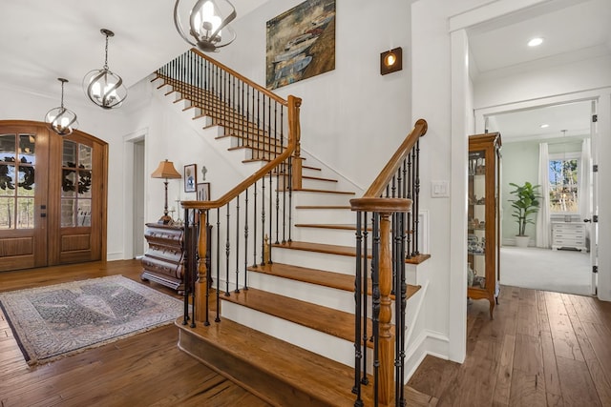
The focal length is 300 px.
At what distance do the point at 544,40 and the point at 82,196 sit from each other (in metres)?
7.34

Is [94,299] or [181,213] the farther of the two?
[181,213]

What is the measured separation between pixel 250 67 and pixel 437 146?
13.5 ft

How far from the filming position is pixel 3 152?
486 centimetres

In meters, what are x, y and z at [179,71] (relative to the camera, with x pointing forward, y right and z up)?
(5.53, -2.31, 2.41)

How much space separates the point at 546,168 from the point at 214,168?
7891 millimetres

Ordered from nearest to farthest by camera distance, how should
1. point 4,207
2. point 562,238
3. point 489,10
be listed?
point 489,10, point 4,207, point 562,238

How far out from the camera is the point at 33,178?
16.6 ft

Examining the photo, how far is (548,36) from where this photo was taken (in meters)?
3.28

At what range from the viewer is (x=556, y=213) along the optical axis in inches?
292

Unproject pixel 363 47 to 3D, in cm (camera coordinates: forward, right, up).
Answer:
(385, 74, 199)

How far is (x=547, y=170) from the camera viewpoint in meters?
7.44

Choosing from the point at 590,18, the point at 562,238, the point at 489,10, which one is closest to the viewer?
the point at 489,10

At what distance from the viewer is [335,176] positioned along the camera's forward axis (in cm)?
412

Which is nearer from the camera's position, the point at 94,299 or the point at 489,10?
the point at 489,10

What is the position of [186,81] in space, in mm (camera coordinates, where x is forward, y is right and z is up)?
(5781, -2270, 2334)

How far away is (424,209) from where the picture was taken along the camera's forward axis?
2268 mm

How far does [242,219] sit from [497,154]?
10.0 ft

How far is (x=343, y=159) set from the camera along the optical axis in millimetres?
4039

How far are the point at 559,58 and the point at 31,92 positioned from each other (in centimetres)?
769

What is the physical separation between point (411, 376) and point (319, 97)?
3535 millimetres

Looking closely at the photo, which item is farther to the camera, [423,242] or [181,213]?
[181,213]

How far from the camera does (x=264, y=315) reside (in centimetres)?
215
